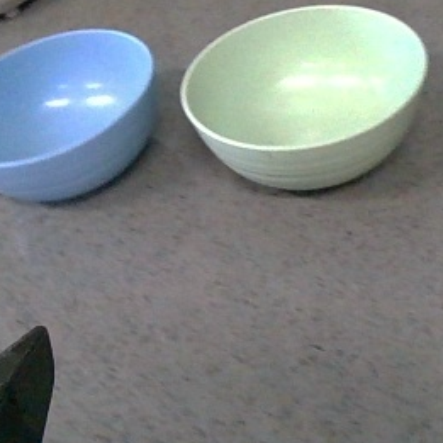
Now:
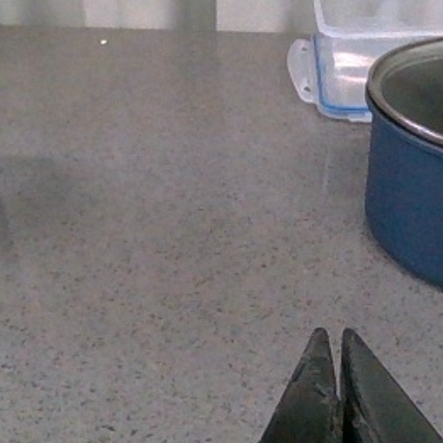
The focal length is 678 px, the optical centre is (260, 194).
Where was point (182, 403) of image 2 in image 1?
[384, 325]
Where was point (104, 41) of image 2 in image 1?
out of view
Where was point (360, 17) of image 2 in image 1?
out of view
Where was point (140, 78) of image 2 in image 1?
out of view
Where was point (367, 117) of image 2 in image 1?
out of view
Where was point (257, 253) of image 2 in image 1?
out of view
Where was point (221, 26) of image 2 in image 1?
out of view
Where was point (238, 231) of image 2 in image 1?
[430, 137]
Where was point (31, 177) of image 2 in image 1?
hidden
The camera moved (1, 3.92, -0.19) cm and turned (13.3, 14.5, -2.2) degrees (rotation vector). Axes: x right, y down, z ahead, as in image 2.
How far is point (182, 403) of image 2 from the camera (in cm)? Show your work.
Match in image 1: (384, 325)
Lens distortion: small
With the camera's turn undone = (384, 325) rotated by (-13.3, -14.5, 2.2) degrees = (204, 499)
Shift in y = 499 − 403 = 96 px
Pixels from centre = 499 − 194 = 305 px
Depth = (focal length × move down − pixels from centre × move ahead) ÷ shift = (678 × 3.92 − 305 × (-0.19)) ÷ 96 = (2657.76 − (-57.95)) ÷ 96 = 2715.71 ÷ 96 = 28.3 cm
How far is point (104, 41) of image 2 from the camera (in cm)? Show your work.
Match in image 1: out of view, so can't triangulate
Depth ≈ 70.6 cm
